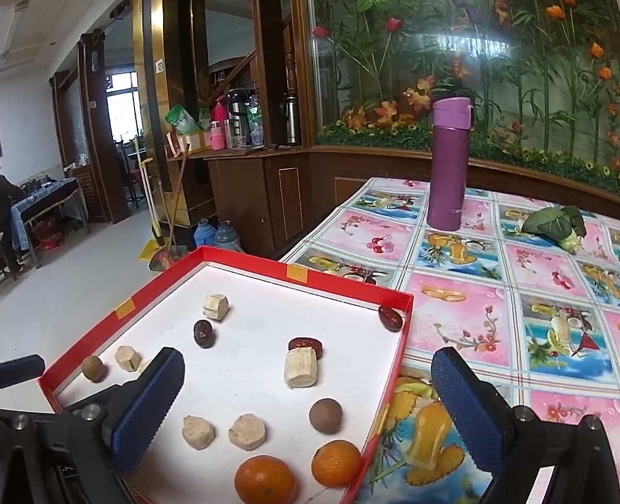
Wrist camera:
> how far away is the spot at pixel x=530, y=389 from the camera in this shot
18.1 centimeters.
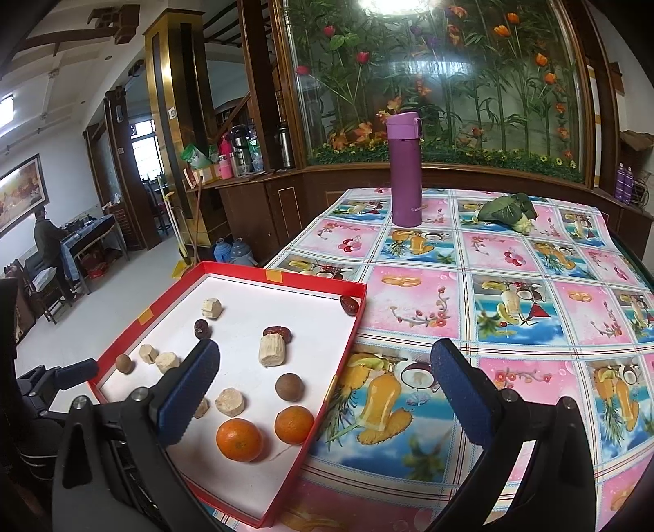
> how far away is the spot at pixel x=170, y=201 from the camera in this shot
197.0 centimeters.
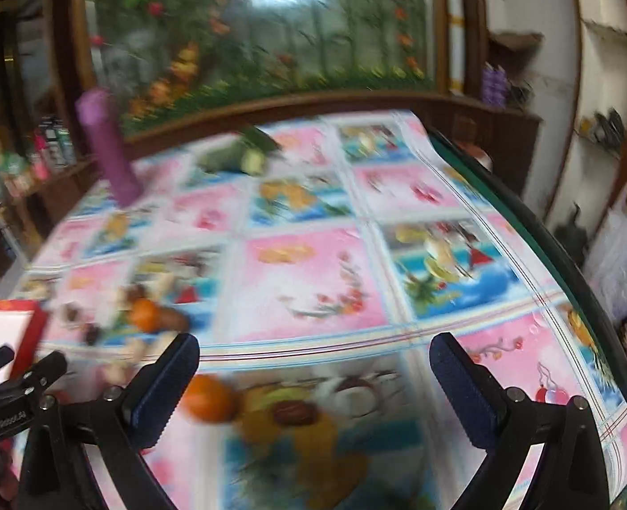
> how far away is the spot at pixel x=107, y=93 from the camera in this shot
29.2 centimeters.
